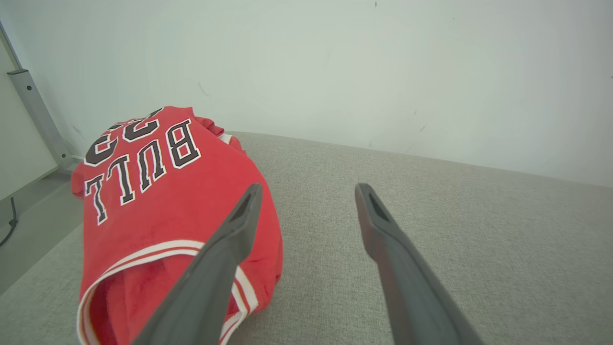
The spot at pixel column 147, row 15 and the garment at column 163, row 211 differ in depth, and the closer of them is the garment at column 163, row 211.
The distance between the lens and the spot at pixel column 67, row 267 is 20.9cm.
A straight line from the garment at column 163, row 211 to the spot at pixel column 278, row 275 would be 10.2cm long.
